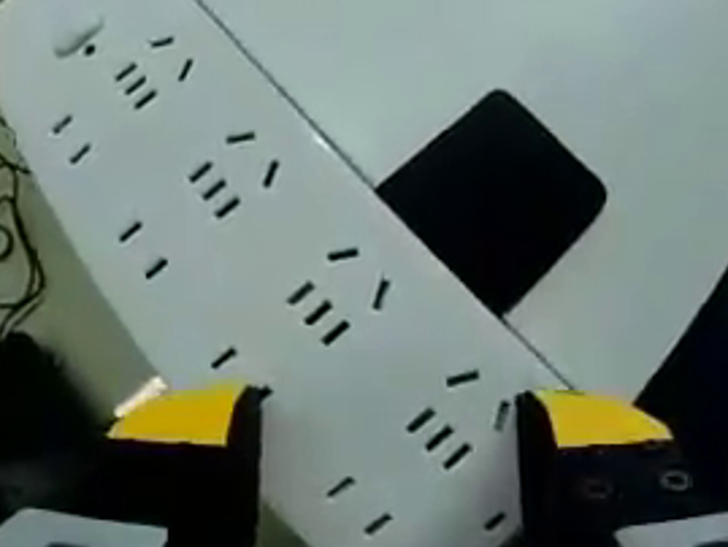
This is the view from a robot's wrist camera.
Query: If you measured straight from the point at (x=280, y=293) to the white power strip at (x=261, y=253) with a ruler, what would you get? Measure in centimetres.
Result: 1.1 centimetres.
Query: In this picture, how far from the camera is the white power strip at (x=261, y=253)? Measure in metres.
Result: 0.140 metres.
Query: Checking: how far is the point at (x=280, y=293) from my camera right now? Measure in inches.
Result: 5.5 inches.
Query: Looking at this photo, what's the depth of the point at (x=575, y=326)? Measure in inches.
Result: 6.1 inches.
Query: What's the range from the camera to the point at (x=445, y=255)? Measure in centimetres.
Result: 15.5 centimetres.
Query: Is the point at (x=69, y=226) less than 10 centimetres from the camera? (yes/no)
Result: No.
